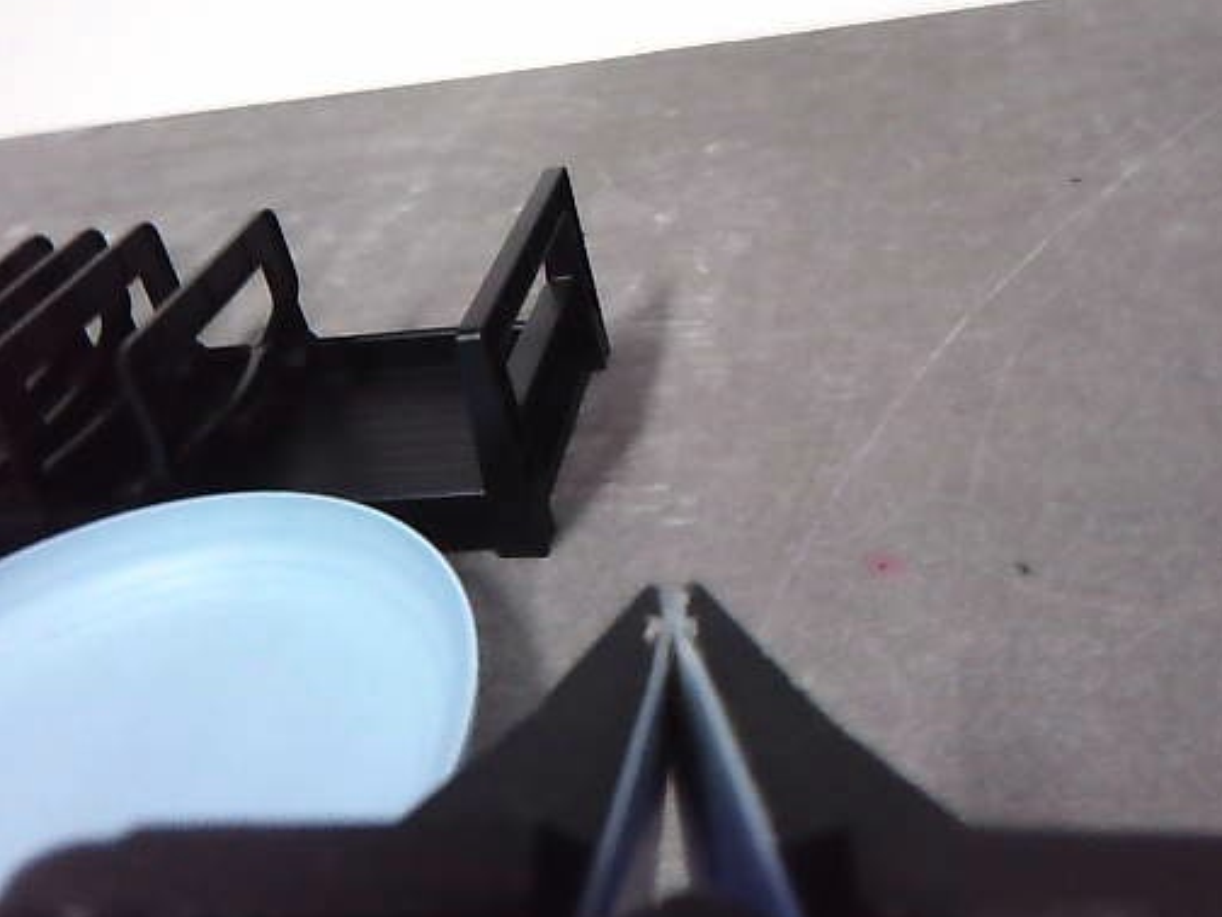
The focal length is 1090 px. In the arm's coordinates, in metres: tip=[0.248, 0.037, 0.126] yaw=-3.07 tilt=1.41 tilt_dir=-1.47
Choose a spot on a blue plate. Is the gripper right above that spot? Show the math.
Blue plate: pixel (149, 682)
Spot straight below the gripper: below the picture
Offset right in the picture ~ -0.168 m
Offset up in the picture ~ 0.130 m
Picture right, in the arm's axes = (cos(yaw), sin(yaw)) = (cos(-3.07), sin(-3.07)) = (-0.997, -0.072)
Picture up, in the arm's axes = (-sin(yaw), cos(yaw)) = (0.072, -0.997)
Move = offset right * picture right + offset up * picture up = -0.168 * (-0.997, -0.072) + 0.130 * (0.072, -0.997) = (0.177, -0.118) m
Goal = tip + move = (0.248, 0.037) + (0.177, -0.118) = (0.425, -0.081) m
Length of the move = sqrt(0.177**2 + (-0.118)**2) = 0.213 m
Lined up (within 0.02 m)? 0.213 >= 0.02, so no
